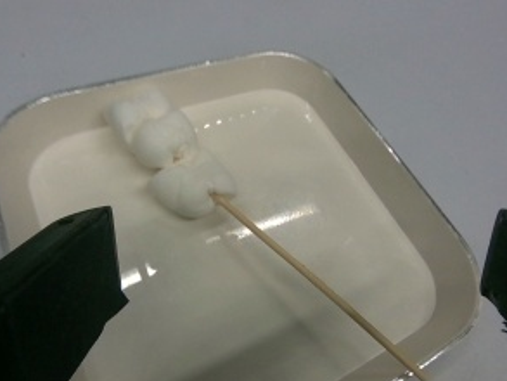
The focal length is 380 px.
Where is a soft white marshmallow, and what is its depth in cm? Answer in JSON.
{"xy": [184, 184], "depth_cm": 14.5}
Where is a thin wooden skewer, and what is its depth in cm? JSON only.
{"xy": [220, 200], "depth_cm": 14.6}
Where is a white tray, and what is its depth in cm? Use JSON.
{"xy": [227, 342], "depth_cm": 13.1}
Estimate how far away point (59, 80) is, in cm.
17.8
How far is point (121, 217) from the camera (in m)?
0.15
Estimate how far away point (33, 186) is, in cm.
14.6
